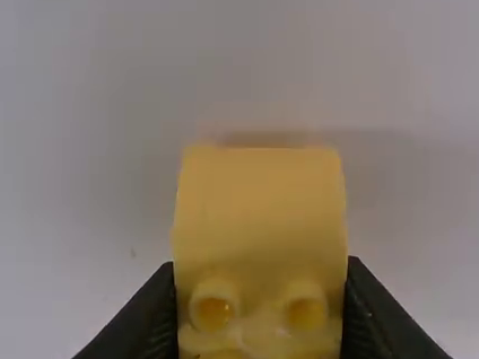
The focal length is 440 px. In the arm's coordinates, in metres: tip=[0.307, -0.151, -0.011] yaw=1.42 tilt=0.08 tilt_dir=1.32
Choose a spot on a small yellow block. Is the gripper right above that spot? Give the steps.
Small yellow block: at (260, 206)
Going straight down, the gripper lands at: (262, 283)
Gap right in the picture ~ 0.000 m
Gap up in the picture ~ 0.022 m
Picture right, in the arm's axes = (cos(yaw), sin(yaw)) = (cos(1.42), sin(1.42)) = (0.150, 0.989)
Picture up, in the arm's axes = (-sin(yaw), cos(yaw)) = (-0.989, 0.150)
Move = gap right * picture right + gap up * picture up = 0.000 * (0.150, 0.989) + 0.022 * (-0.989, 0.150) = (-0.022, 0.003) m
New position = tip + move = (0.307, -0.151) + (-0.022, 0.003) = (0.285, -0.148) m
Length of the move = sqrt((-0.022)**2 + 0.003**2) = 0.022 m
Lined up (within 0.02 m)? 0.022 >= 0.02, so no
